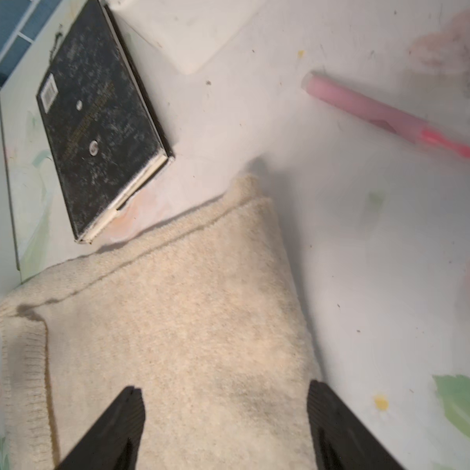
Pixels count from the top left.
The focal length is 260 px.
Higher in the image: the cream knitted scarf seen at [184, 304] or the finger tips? the cream knitted scarf seen at [184, 304]
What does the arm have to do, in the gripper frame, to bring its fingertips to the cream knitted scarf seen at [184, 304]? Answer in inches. 1.2 inches left, 2.0 inches down, 4.4 inches forward
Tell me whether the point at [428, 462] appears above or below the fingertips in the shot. below
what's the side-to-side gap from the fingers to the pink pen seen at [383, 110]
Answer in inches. 3.9 inches right
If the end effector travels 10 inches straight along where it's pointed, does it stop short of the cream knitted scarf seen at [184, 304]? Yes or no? no
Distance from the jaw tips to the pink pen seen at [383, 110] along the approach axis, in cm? around 11.8 centimeters
